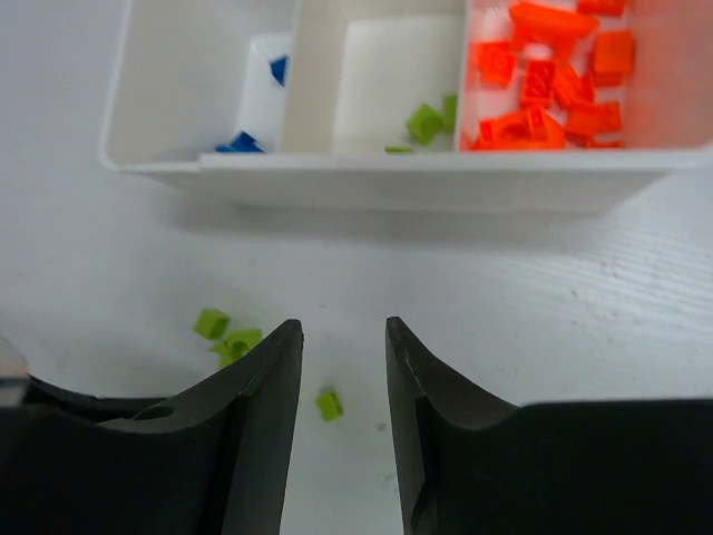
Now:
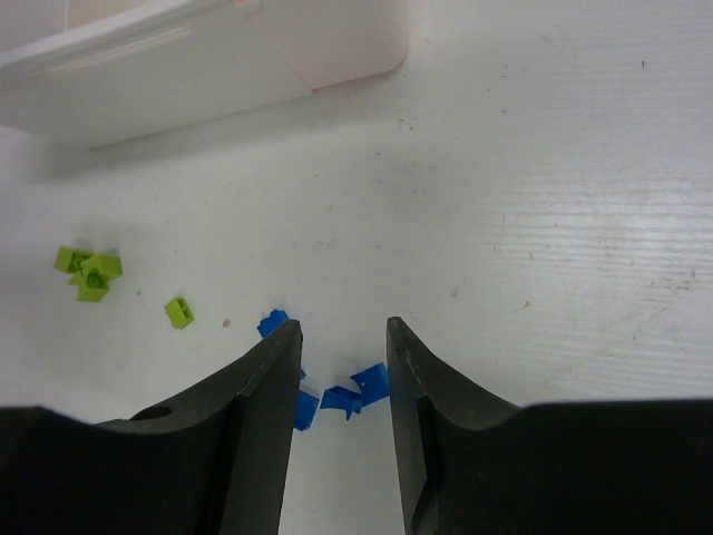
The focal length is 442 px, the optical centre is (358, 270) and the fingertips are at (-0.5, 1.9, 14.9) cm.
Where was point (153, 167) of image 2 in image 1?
[312, 244]
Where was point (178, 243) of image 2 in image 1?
[333, 331]
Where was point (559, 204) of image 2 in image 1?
out of view
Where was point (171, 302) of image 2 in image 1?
[322, 393]
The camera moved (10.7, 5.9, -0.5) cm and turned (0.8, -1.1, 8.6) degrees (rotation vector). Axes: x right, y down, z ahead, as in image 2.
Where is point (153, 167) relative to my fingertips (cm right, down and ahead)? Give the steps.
In image 1: (312, 244)
Lens distortion: small
Without the rotation = (312, 244) rotated by (-0.8, 1.1, -8.6) degrees = (318, 257)
Parallax in x = 318 - 153 = 165 px
Pixels from centre = 318 - 358 = -40 px
Depth = (focal length · move right - pixels from centre · move ahead) / parallax = (442 · 10.7 - (-40) · (-0.5)) / 165 = (4729.4 - 20) / 165 = 4709.4 / 165 = 28.5 cm
Right of the camera ≈ -13.4 cm
Down from the camera ≈ -6.7 cm
Offset = (right, down, depth) - fingertips = (-13.4, -6.7, 28.5) - (-0.5, 1.9, 14.9) = (-12.9, -8.6, 13.6) cm
If I closed now, would that point be between the fingertips? no
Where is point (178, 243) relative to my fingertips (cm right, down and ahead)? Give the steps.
In image 1: (333, 331)
Lens distortion: small
Without the rotation = (333, 331) rotated by (-0.8, 1.1, -8.6) degrees = (351, 340)
Parallax in x = 351 - 178 = 173 px
Pixels from centre = 351 - 358 = -7 px
Depth = (focal length · move right - pixels from centre · move ahead) / parallax = (442 · 10.7 - (-7) · (-0.5)) / 173 = (4729.4 - 3.5) / 173 = 4725.9 / 173 = 27.3 cm
Right of the camera = (x - centre x) · depth / focal length = (178 - 358) · 27.3 / 442 = -11.1 cm
Down from the camera = (y - centre y) · depth / focal length = (243 - 270) · 27.3 / 442 = -1.7 cm
Offset = (right, down, depth) - fingertips = (-11.1, -1.7, 27.3) - (-0.5, 1.9, 14.9) = (-10.6, -3.6, 12.4) cm
If I closed now, would that point be between the fingertips? no
